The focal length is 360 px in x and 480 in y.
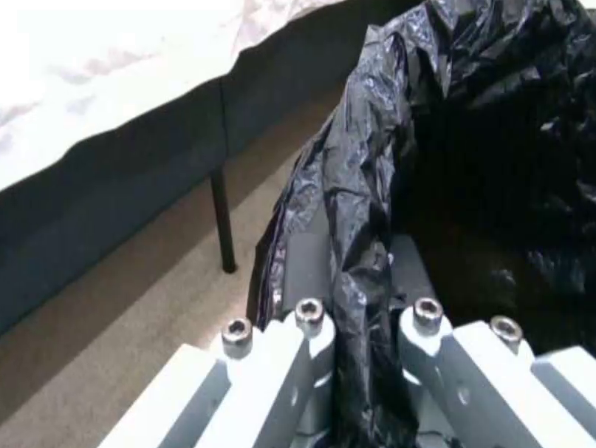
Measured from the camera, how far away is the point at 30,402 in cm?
54.0

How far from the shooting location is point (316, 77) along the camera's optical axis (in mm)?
764

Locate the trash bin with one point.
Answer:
(519, 146)

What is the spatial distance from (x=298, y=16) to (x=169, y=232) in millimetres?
423

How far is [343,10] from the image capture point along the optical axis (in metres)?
0.766

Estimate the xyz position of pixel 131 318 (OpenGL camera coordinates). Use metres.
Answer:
(-0.288, -0.123, -0.638)

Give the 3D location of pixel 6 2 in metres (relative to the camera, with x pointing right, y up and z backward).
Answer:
(-0.210, 0.120, -0.267)

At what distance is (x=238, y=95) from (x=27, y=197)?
305mm

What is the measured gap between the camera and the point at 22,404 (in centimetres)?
53.8

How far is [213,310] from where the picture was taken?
2.147 feet

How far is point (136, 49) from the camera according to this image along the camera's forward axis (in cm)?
35.8

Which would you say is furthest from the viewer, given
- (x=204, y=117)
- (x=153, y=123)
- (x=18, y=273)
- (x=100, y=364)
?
(x=100, y=364)

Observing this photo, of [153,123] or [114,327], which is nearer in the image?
[153,123]

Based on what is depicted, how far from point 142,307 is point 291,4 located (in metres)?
0.462

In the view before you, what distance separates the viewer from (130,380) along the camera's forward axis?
56.7cm

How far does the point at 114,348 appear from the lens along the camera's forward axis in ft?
1.967

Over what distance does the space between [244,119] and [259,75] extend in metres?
0.059
